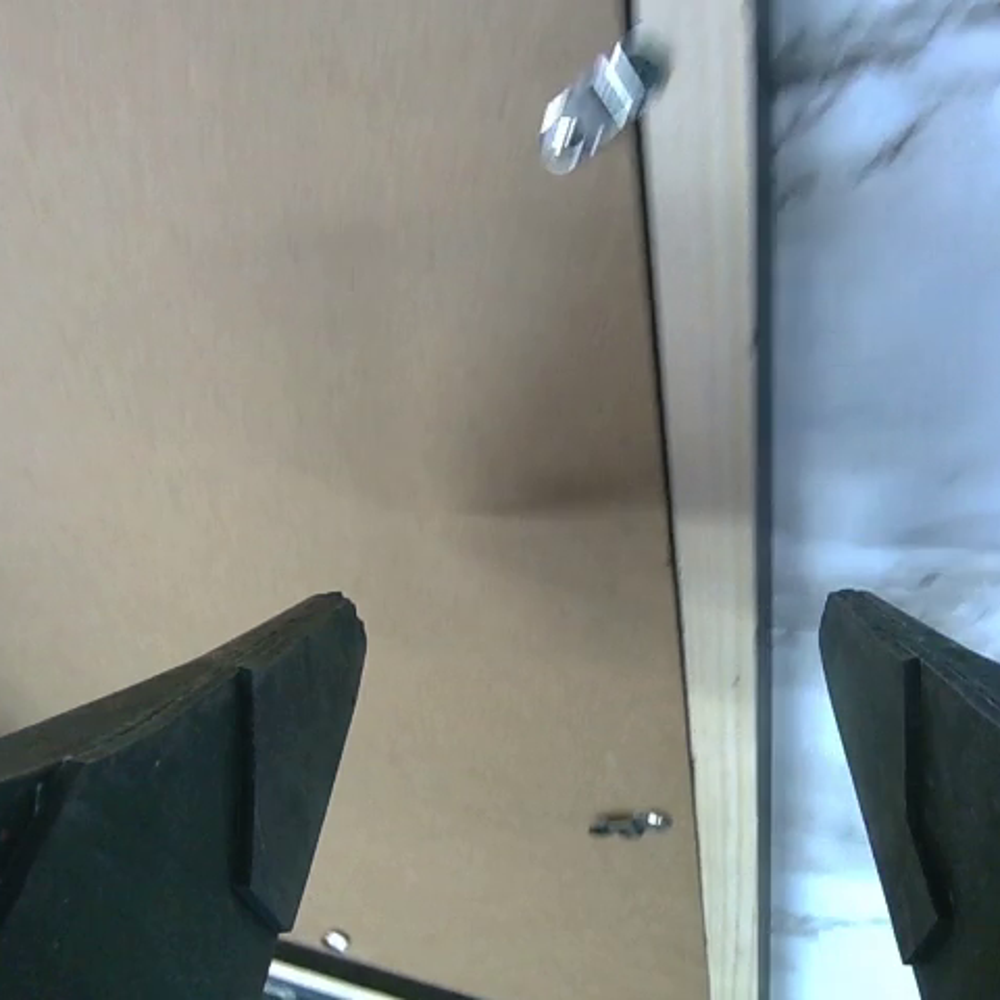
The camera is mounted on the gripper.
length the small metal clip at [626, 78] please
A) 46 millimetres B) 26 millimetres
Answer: B
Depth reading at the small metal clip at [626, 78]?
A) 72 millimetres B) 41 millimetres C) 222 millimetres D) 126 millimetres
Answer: D
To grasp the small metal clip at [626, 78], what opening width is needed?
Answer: 10 millimetres.
